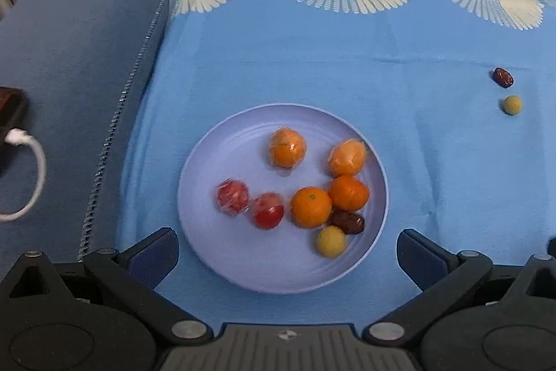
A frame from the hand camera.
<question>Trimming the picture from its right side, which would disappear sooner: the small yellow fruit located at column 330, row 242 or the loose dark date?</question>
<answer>The loose dark date</answer>
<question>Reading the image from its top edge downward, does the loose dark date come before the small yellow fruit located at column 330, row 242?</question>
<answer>Yes</answer>
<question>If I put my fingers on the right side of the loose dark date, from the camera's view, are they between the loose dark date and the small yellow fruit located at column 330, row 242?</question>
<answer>No</answer>
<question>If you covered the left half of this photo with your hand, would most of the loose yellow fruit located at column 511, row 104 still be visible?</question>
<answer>Yes</answer>
